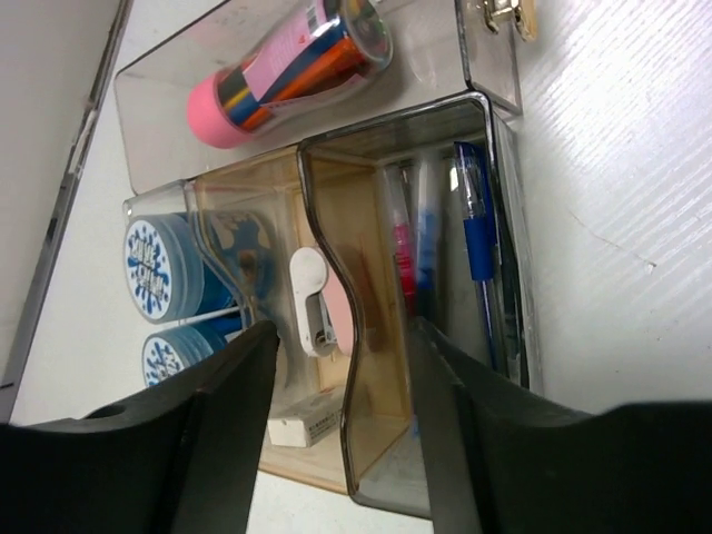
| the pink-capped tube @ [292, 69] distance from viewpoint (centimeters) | 20.9 |
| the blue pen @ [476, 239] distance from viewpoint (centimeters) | 20.0 |
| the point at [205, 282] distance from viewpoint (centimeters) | 24.5 |
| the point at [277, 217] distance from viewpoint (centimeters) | 28.3 |
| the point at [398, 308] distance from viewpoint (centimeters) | 24.3 |
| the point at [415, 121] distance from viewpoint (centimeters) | 16.7 |
